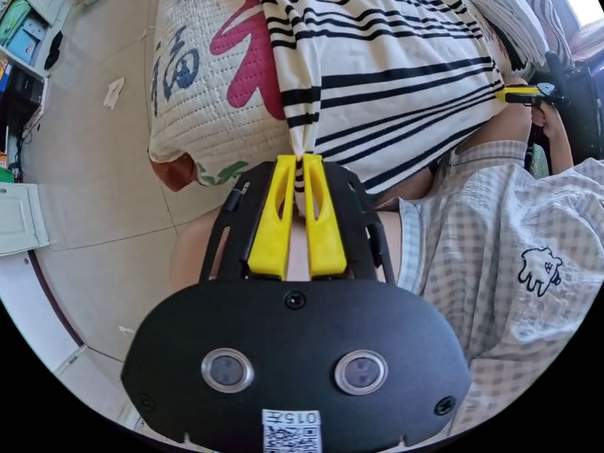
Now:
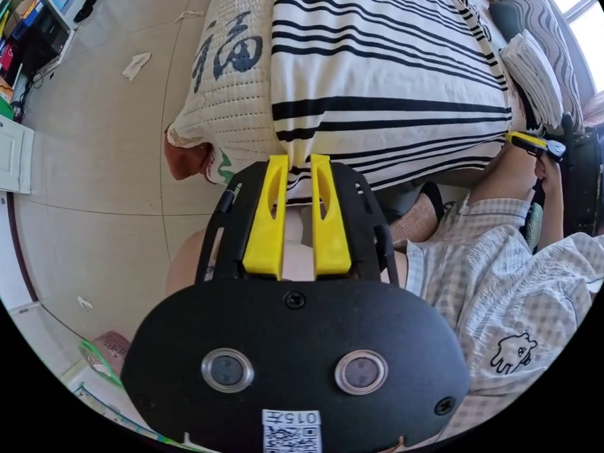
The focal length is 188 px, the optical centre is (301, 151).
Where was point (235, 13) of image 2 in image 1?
[174, 31]
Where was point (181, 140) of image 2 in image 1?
[162, 157]
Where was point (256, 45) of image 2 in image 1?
[193, 58]
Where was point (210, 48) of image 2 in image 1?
[159, 71]
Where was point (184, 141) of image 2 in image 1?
[165, 158]
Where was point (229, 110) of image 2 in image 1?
[185, 125]
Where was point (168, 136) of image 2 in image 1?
[150, 156]
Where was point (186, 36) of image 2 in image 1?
[153, 51]
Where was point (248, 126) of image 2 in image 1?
[204, 135]
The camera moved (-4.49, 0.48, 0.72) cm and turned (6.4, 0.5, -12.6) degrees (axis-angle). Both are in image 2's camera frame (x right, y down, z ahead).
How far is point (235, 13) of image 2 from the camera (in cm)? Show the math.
Match in image 1: (174, 31)
Lens distortion: too large to triangulate
Depth ≈ 17.6 cm
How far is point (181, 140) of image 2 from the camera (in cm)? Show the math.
Match in image 1: (162, 157)
Lens distortion: too large to triangulate
Depth ≈ 22.5 cm
